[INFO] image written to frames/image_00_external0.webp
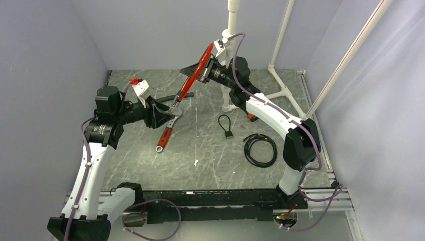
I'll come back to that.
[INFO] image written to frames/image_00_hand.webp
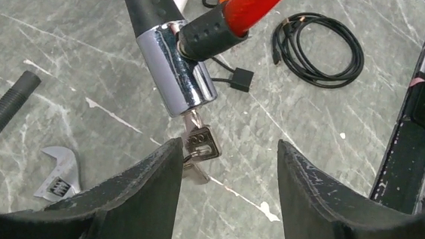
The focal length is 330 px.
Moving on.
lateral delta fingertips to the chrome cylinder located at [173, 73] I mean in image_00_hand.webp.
2.4 cm left
